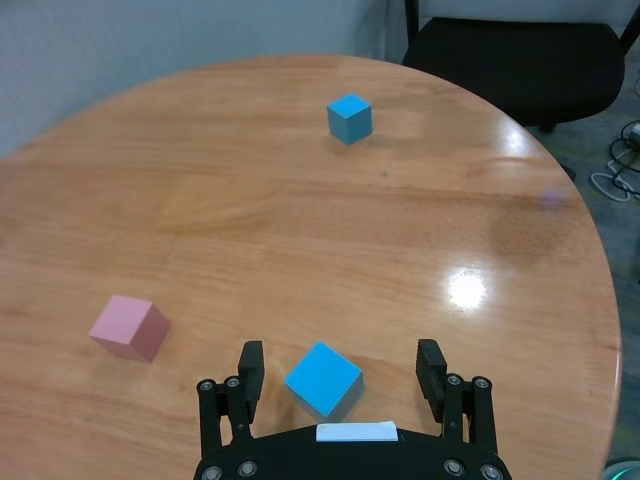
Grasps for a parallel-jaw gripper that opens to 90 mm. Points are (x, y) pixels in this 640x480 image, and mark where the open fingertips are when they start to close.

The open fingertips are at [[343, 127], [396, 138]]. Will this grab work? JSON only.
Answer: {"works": false, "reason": "finger_hits_object"}

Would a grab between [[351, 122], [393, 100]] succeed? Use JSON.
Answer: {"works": false, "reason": "finger_hits_object"}

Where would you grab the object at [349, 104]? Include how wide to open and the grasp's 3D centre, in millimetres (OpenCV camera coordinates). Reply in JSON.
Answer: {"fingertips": [[321, 115], [376, 143]], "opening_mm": 74, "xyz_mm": [30, -110, 374]}

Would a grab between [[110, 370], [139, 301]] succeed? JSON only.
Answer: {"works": true}

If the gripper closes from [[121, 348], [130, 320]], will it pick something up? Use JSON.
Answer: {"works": false, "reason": "too_narrow"}

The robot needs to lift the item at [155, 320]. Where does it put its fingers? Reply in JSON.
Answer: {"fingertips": [[96, 353], [176, 308]]}

